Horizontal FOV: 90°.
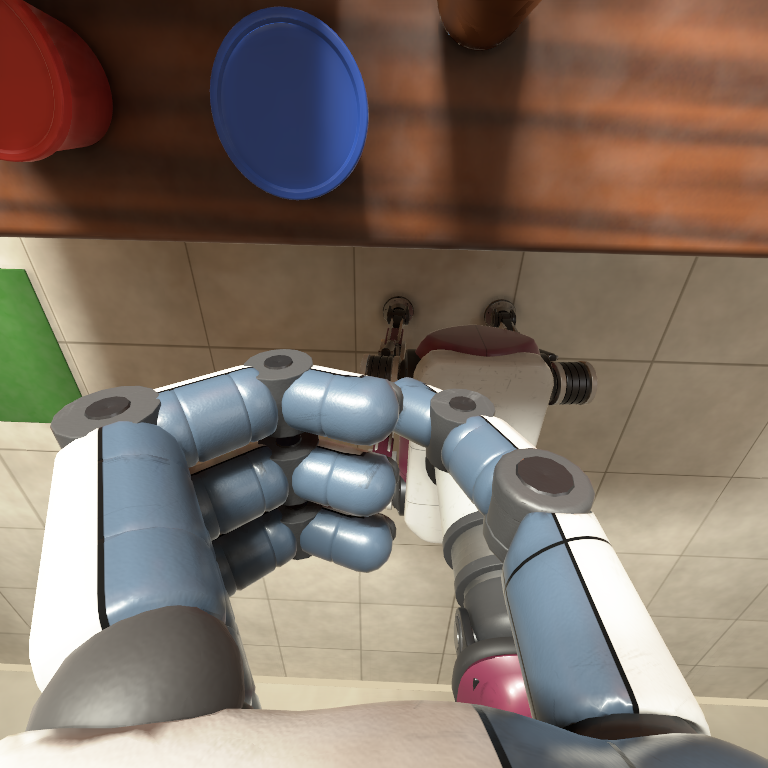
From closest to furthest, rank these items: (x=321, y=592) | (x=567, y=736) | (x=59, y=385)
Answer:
1. (x=567, y=736)
2. (x=59, y=385)
3. (x=321, y=592)

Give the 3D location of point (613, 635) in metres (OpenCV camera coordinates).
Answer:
(0.035, 0.038, 0.058)

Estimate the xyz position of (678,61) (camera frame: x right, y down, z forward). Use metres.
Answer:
(0.221, -0.242, 0.288)

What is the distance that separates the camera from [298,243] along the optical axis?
0.368 m

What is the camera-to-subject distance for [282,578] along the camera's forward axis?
1.986 metres

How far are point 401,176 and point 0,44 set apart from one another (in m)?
0.274

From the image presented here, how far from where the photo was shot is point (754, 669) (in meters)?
2.300

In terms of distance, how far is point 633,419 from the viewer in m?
1.414

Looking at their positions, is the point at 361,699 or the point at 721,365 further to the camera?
the point at 361,699

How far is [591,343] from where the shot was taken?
1266mm

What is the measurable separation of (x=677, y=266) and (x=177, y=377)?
1.658 metres

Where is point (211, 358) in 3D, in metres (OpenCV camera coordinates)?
(-0.601, -0.089, 1.340)

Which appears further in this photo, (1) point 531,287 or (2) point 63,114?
(1) point 531,287

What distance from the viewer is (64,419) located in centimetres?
6.9

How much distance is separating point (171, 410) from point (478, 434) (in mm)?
73

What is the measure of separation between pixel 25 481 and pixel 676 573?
9.931ft

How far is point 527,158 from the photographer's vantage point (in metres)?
0.323

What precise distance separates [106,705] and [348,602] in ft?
7.718

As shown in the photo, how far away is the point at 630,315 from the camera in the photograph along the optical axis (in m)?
1.213

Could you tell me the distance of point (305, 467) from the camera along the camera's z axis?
9.7cm

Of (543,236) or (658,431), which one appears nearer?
(543,236)

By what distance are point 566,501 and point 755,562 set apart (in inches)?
100.40

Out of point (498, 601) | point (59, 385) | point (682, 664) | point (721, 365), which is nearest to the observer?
point (498, 601)
